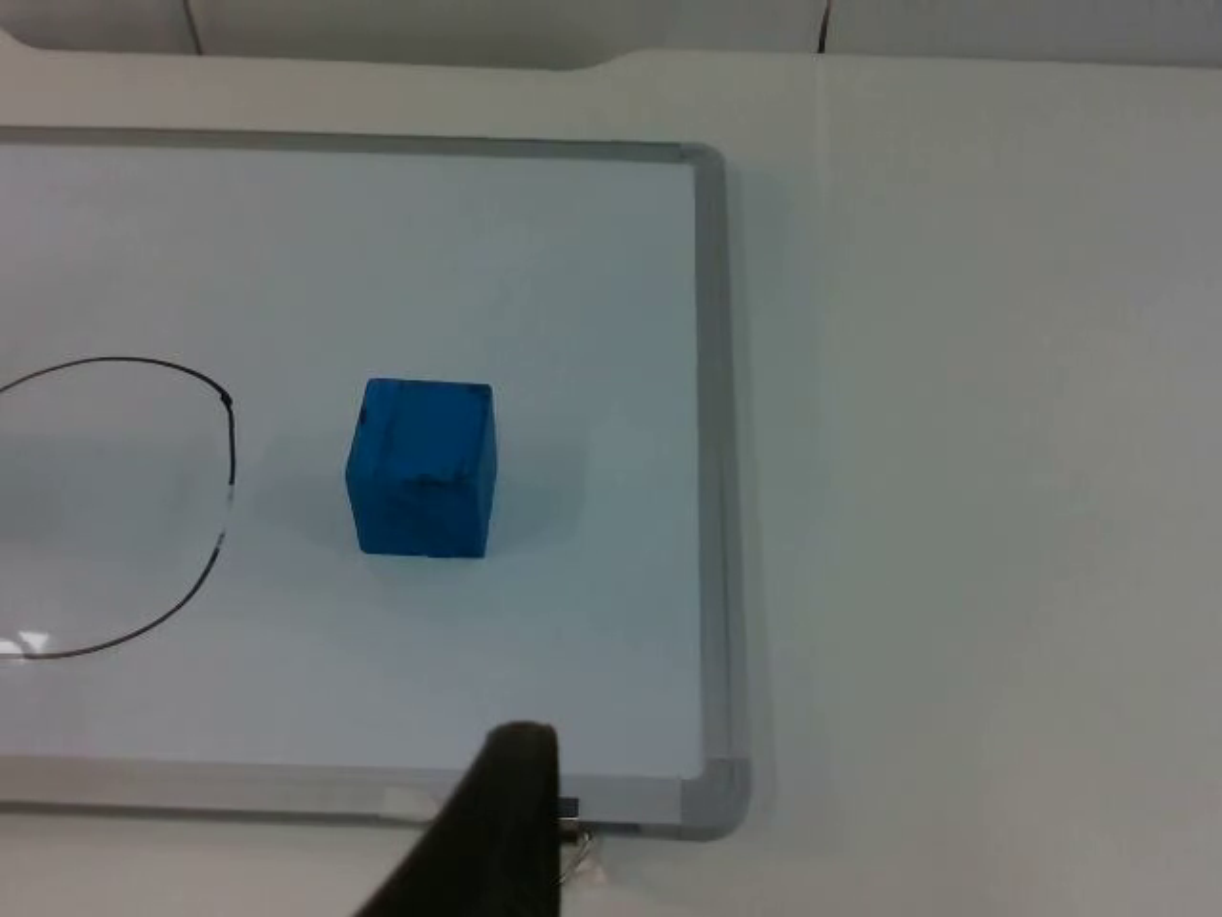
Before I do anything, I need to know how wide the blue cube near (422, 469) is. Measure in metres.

0.058 metres

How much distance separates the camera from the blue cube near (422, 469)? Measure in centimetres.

42.5 centimetres

